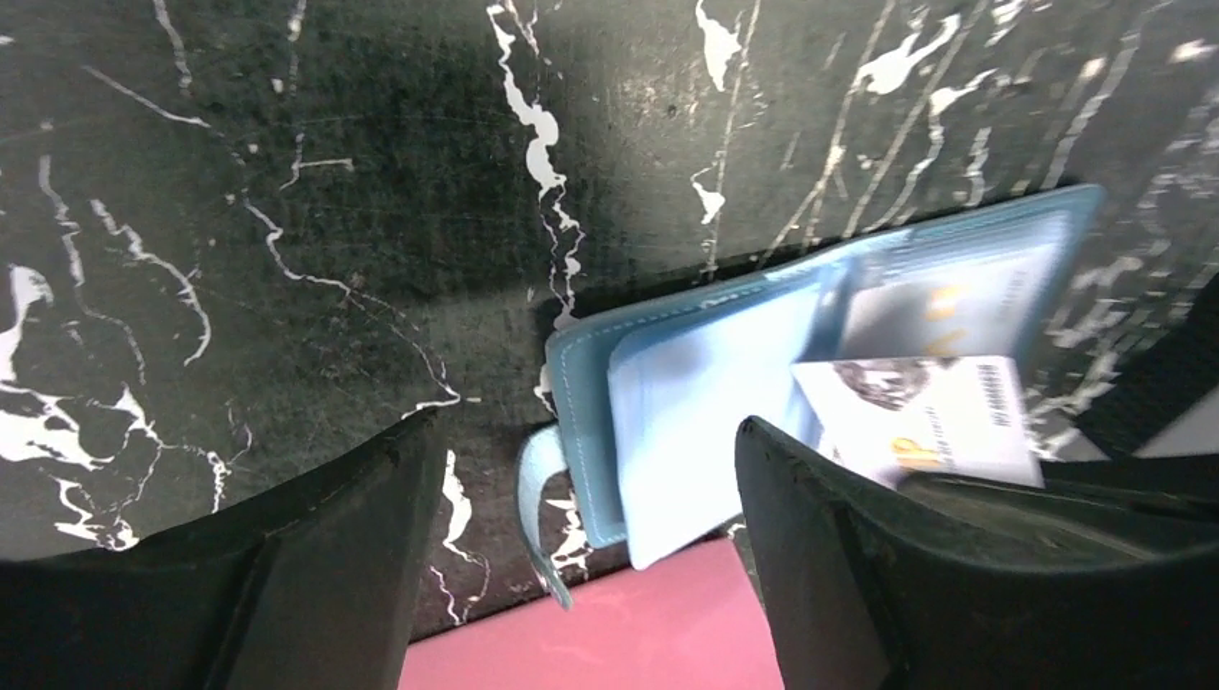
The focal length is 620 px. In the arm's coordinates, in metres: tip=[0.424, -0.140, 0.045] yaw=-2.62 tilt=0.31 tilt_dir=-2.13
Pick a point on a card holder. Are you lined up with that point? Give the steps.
Card holder: pixel (772, 319)
Where the gripper would land: (575, 389)
Offset right in the picture ≈ 0.053 m
Offset up in the picture ≈ 0.011 m
Picture right, in the arm's axes = (cos(yaw), sin(yaw)) = (cos(-2.62), sin(-2.62)) = (-0.867, -0.498)
Picture up, in the arm's axes = (-sin(yaw), cos(yaw)) = (0.498, -0.867)
Move = offset right × picture right + offset up × picture up = 0.053 × (-0.867, -0.498) + 0.011 × (0.498, -0.867) = (-0.040, -0.036) m
New position = tip + move = (0.424, -0.140) + (-0.040, -0.036) = (0.384, -0.176) m
Distance to move = √((-0.040)² + (-0.036)²) = 0.054 m
Lined up (within 0.02 m)? 0.054 ≥ 0.02, so no
